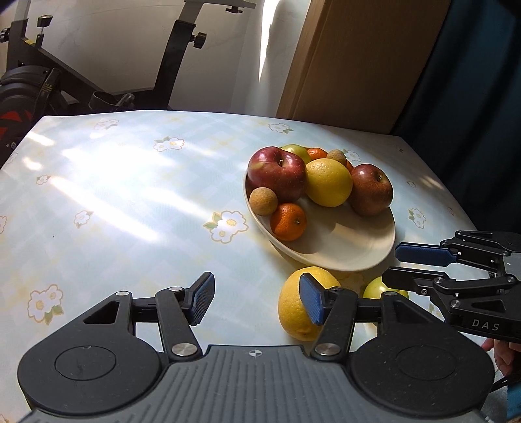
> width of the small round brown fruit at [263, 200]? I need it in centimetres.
Approximately 2.7 centimetres.
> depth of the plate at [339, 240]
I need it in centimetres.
27.4 centimetres, roughly.
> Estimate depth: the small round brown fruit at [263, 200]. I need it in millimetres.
I'd say 229 millimetres.
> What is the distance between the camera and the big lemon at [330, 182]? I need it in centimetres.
About 26.4 centimetres from the camera.
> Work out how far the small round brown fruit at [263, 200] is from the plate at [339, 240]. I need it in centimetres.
Around 11.0 centimetres.
